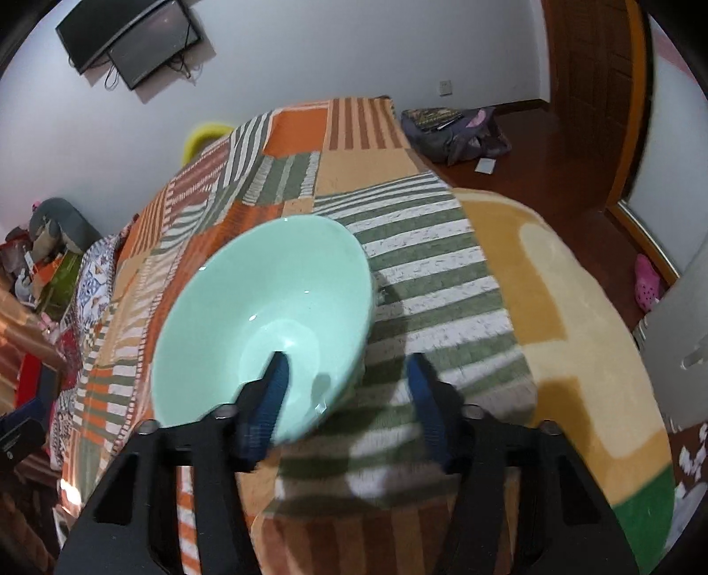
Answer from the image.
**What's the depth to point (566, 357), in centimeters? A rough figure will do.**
About 13 cm.

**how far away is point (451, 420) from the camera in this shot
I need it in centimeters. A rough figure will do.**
I'd estimate 7 cm.

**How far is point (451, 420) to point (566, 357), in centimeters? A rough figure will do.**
My estimate is 12 cm.

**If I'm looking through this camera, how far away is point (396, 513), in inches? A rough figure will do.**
Depth: 4 in.

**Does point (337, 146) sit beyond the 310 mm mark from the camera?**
yep

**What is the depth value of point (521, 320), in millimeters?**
That's 146 mm.

